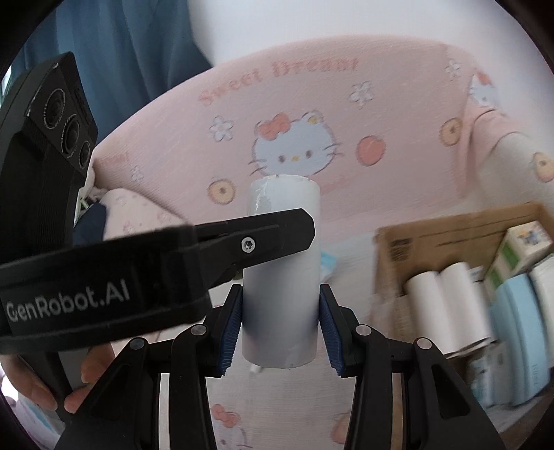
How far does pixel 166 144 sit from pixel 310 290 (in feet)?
1.70

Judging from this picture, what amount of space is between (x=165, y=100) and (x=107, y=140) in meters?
0.26

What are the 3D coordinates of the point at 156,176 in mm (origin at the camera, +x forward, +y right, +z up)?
(497, -332, 154)

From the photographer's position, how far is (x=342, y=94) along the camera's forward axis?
1.150ft

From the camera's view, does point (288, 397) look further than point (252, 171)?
No

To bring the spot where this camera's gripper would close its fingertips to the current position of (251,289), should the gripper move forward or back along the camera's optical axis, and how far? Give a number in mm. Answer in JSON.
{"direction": "back", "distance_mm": 27}

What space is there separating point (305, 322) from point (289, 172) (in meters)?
0.40

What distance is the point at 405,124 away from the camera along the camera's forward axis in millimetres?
354

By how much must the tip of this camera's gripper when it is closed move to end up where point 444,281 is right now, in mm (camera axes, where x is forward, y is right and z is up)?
(57, 189, -19)

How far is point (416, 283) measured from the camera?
200 mm

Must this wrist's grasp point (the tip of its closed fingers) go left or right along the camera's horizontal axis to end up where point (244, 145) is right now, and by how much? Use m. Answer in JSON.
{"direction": "left", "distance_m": 0.076}

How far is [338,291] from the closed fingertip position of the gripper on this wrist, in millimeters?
263

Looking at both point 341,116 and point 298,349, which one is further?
point 341,116

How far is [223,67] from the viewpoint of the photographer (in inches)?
13.45

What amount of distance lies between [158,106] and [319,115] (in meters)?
0.38

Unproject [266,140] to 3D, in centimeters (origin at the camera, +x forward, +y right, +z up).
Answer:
(42.7, -2.6, 19.9)

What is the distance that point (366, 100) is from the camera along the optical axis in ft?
1.14

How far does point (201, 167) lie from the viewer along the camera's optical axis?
0.47 m

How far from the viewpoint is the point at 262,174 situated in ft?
1.53

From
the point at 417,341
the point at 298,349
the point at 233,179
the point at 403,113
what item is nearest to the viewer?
the point at 417,341

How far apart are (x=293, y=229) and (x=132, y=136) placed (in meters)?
0.59

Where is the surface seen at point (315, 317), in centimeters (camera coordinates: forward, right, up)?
(10.2, 1.9, -4.3)

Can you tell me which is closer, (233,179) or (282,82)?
(282,82)

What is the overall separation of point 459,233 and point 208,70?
53.7cm

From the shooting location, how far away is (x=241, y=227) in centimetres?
7.1

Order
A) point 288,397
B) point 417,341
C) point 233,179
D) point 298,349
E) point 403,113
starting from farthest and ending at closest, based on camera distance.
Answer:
point 233,179 → point 403,113 → point 288,397 → point 298,349 → point 417,341

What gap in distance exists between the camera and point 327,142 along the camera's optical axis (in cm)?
41.4
